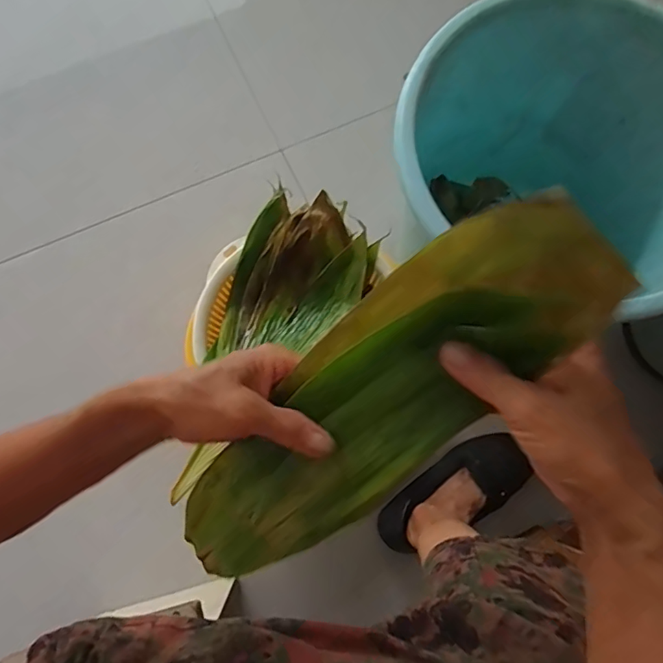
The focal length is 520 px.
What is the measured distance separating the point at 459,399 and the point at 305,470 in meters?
0.108

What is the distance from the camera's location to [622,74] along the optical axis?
58.1 cm

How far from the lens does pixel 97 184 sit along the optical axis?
1058 millimetres

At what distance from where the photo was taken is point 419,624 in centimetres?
38.6

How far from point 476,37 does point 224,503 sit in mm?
507

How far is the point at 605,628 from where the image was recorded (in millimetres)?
235

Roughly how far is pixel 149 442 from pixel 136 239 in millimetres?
539

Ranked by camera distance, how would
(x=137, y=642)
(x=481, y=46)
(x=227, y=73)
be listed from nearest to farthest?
(x=137, y=642) < (x=481, y=46) < (x=227, y=73)

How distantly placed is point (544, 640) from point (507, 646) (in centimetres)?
2.5

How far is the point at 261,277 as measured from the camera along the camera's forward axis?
2.197 feet

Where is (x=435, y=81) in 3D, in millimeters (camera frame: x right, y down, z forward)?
(114, -273, 573)

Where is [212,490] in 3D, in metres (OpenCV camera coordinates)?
(-0.084, 0.112, 0.366)

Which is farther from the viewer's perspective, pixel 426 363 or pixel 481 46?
pixel 481 46

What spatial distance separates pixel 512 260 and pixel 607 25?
46.7 centimetres

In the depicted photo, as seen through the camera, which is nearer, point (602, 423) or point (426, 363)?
point (602, 423)

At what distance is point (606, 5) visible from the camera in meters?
0.519

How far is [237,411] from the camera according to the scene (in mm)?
296

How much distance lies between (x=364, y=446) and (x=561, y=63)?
1.742ft

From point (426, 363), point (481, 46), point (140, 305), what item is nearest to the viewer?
point (426, 363)

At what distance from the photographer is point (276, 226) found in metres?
0.663

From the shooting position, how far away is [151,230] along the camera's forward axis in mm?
788

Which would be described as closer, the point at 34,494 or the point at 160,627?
the point at 34,494

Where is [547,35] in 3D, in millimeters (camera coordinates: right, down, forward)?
(229, -314, 556)
